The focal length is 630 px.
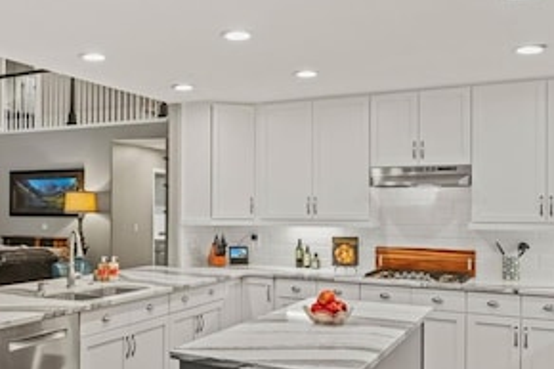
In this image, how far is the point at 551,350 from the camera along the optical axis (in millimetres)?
4435

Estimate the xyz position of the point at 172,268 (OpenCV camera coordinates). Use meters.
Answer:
(-0.95, 0.76, 5.54)

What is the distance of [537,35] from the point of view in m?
3.61

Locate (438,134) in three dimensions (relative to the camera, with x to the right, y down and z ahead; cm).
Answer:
(124, -38, 508)

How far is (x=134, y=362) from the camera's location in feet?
13.0

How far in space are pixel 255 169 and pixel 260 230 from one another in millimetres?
629

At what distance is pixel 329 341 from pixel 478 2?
1.70 metres

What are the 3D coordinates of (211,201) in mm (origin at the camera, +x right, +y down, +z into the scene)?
(-607, 159, 5594)

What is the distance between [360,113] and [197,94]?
1372 millimetres

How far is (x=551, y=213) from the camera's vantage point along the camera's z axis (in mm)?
4725

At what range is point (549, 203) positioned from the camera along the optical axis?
15.5ft

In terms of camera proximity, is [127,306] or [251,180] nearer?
[127,306]

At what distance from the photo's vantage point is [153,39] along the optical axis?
356cm

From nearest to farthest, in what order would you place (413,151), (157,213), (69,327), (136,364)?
(69,327) → (136,364) → (413,151) → (157,213)

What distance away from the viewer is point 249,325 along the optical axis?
2.94 m

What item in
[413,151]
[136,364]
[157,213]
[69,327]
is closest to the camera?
[69,327]

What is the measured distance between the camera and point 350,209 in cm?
534

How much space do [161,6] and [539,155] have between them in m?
3.09

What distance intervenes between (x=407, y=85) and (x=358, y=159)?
732 mm

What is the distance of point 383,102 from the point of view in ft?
17.3

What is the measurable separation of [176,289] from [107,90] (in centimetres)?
510

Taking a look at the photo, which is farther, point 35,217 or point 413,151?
point 35,217

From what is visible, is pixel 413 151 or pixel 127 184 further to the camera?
pixel 127 184
